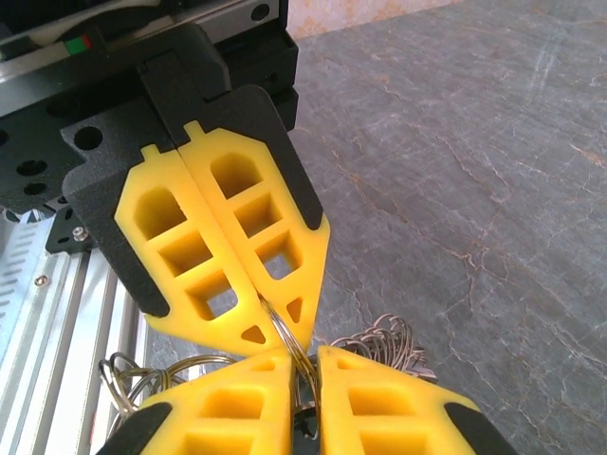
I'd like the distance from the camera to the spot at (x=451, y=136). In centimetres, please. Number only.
37.0

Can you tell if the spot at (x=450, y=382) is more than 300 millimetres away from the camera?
No

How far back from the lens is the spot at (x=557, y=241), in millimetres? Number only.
275

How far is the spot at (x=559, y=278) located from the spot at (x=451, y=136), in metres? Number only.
0.173

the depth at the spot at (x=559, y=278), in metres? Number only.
0.255

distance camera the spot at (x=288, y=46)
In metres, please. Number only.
0.124

